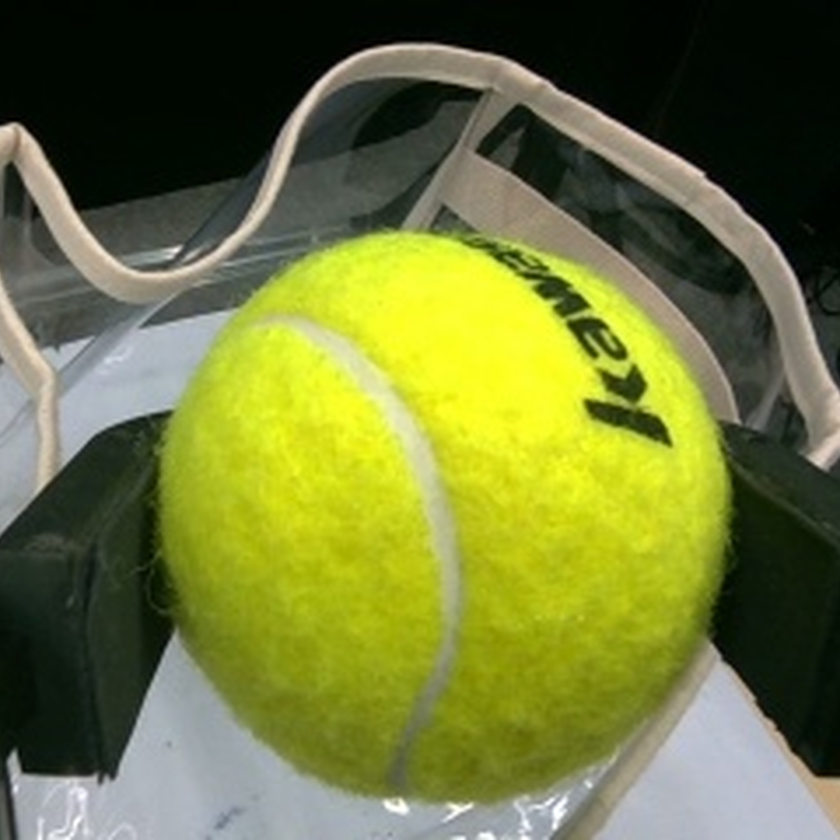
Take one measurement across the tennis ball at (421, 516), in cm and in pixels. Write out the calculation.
Actual size ~ 6.0 cm
Opposite edges: (159, 516), (726, 516)
Size in the image = 726 - 159 = 567 px
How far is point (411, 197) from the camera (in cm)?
29.6
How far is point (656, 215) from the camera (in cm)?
25.8
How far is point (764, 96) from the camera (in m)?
1.313
